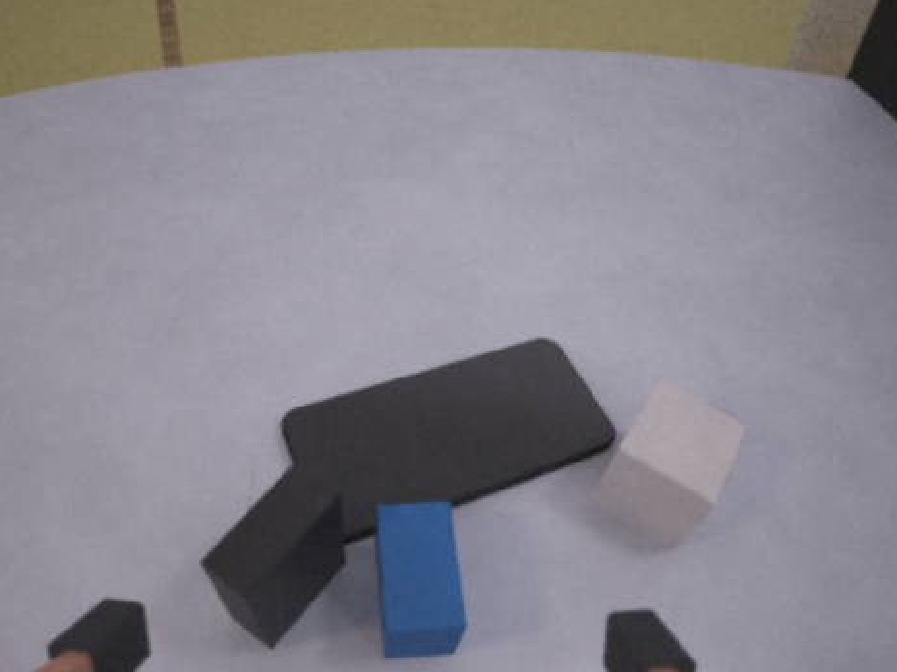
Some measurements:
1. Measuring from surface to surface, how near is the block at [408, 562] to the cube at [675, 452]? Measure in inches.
3.0
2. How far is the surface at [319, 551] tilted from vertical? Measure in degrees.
0
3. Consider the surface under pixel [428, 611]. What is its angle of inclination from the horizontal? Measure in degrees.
0
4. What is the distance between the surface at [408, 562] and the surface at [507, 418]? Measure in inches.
4.3
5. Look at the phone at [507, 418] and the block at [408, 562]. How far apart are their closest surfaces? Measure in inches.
0.2
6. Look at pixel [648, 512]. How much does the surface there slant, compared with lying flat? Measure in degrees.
90
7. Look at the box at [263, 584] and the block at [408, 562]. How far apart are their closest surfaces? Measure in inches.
0.5
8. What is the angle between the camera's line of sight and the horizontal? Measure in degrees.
48
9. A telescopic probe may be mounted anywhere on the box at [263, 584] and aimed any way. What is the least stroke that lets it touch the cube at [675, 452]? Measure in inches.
4.7
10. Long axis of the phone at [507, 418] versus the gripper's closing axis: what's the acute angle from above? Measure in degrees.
23
